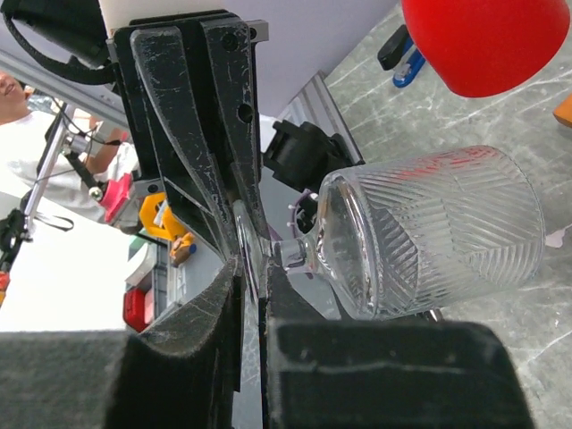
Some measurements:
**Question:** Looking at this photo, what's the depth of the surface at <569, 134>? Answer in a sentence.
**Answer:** The depth is 0.40 m.

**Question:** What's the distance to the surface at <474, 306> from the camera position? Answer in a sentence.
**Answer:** That's 0.40 m.

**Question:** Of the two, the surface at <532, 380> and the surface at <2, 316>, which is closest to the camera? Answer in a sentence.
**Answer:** The closer one is the surface at <532, 380>.

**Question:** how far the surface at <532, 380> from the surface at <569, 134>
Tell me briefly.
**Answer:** ~0.46 m

